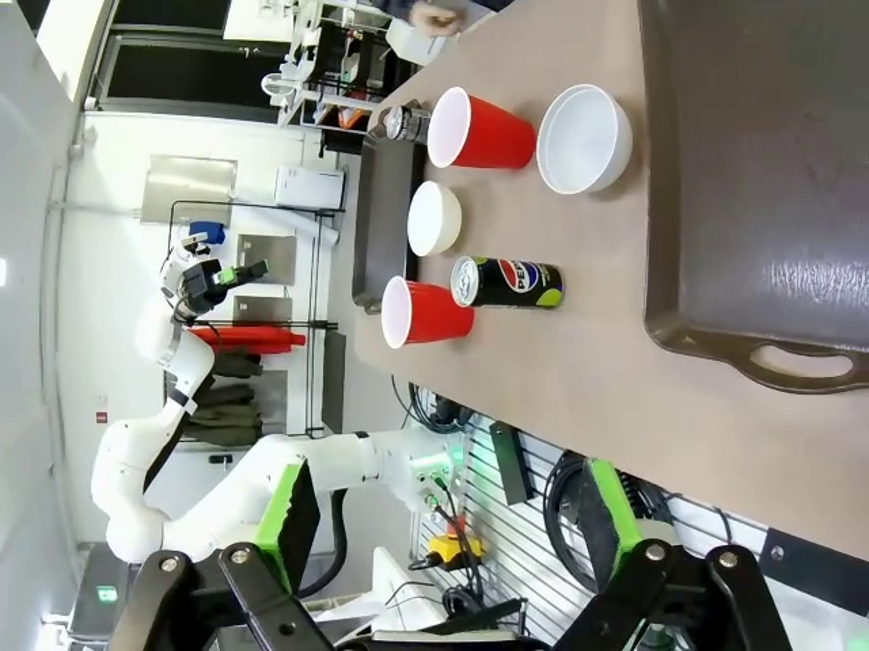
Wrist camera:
(1) If a spotlight crossed the photo starting at the left edge, would it light the white bowl seen at (587, 136) before or after lighting the centre?
Solution: after
(2) If a pan meant to centre the tray seen at (758, 84) went the wrong way, which edge of the view would the tray seen at (758, 84) drift toward, right or left?
Solution: right
